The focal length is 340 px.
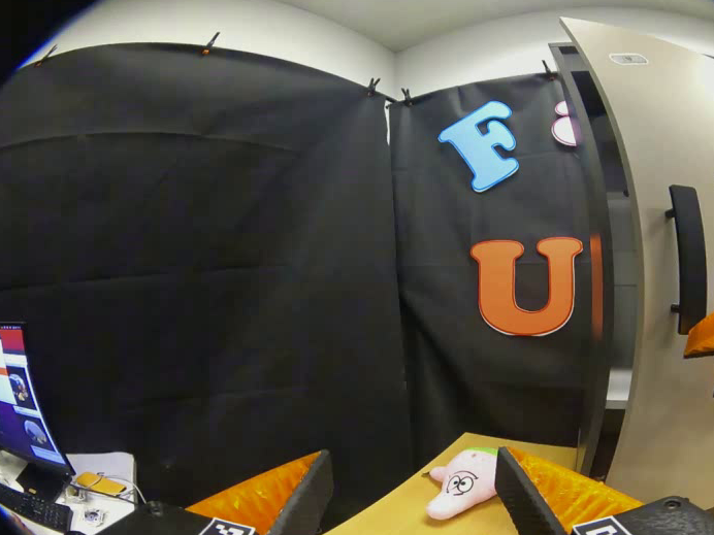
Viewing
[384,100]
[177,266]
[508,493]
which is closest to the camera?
[508,493]

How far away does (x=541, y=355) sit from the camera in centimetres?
75.7

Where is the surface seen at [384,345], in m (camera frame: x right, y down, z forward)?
(0.085, 0.287, 1.037)

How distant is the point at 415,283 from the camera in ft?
3.468

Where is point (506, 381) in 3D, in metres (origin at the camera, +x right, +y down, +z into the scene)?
(0.420, 0.368, 0.817)

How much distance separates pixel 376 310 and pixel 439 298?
205 mm

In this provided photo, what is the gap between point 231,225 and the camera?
826mm

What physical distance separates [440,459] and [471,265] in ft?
2.127

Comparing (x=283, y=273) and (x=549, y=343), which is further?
(x=283, y=273)

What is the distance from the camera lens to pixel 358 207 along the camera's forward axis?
3.481 ft

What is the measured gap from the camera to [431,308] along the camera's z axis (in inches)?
39.77

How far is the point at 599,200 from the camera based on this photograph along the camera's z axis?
1.056ft

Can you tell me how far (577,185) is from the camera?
76.5 cm

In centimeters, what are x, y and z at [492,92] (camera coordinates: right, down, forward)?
(44.4, -75.2, 98.0)

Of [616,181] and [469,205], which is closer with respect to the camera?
[616,181]

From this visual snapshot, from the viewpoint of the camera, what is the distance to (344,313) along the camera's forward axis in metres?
0.984

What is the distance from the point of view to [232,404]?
2.583ft

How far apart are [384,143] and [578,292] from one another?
34.82 inches

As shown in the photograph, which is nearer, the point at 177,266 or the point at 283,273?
the point at 177,266

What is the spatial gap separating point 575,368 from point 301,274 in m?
0.810

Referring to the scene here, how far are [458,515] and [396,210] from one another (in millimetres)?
1048

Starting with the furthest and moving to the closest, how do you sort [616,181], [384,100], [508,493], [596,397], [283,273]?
[384,100] → [283,273] → [616,181] → [596,397] → [508,493]

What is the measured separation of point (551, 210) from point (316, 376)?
2.868 ft
